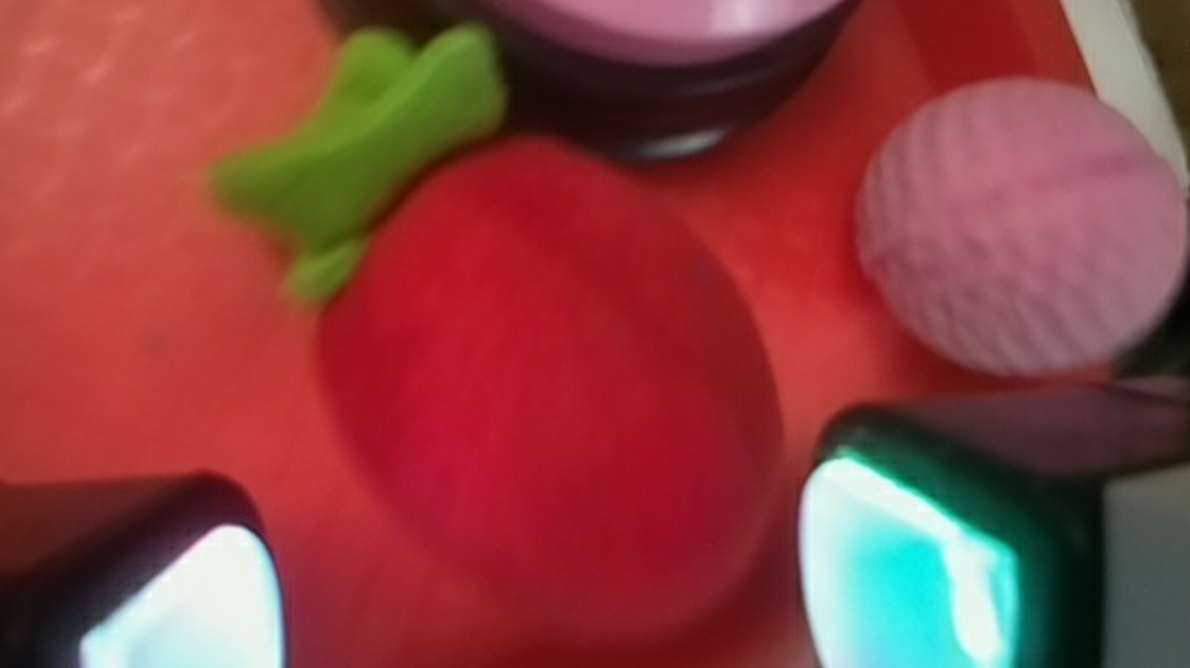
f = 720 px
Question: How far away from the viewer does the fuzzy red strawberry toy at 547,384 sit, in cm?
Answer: 6.4 cm

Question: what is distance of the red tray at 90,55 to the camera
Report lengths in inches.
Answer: 3.6 in

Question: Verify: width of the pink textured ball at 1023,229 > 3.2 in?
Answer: no

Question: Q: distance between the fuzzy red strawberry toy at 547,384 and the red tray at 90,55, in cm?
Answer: 7.7 cm

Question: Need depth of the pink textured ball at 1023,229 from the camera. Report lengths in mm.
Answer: 83 mm

